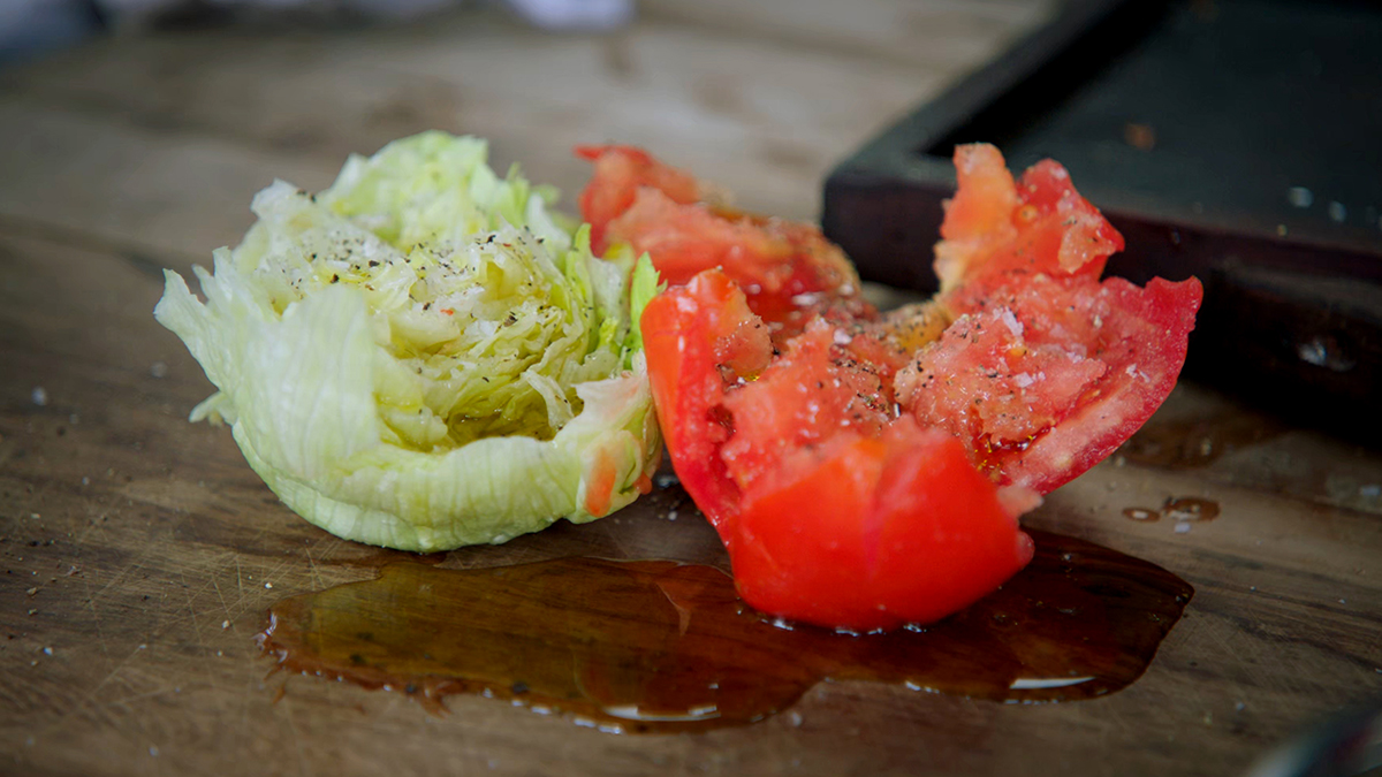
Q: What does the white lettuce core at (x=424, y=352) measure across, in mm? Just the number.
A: 93
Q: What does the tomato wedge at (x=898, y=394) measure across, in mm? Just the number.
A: 94
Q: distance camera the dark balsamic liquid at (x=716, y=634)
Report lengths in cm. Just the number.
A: 25.1
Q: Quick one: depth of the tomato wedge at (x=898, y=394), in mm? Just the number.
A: 270
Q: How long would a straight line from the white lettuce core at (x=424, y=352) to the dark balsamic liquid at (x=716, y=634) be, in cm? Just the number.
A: 7.4
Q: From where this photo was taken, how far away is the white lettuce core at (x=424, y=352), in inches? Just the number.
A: 10.6
